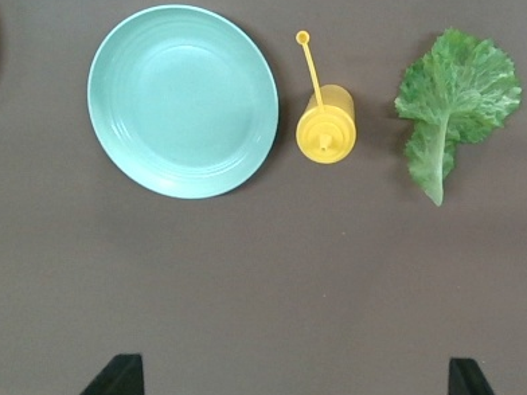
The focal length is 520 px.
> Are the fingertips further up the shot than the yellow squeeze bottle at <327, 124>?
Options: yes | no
no
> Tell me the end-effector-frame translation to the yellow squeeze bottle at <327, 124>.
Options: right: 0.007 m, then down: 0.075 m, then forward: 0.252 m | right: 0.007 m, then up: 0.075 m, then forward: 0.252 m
right: 0.007 m, then up: 0.075 m, then forward: 0.252 m
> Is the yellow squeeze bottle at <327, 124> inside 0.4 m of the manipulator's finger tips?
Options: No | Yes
Yes
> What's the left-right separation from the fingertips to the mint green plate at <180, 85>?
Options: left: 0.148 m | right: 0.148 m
left: 0.148 m
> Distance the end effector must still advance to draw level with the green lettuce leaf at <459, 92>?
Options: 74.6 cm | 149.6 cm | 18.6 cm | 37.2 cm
37.2 cm
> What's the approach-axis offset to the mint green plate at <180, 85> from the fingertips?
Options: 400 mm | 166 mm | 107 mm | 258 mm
400 mm
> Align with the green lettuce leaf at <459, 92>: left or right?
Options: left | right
right
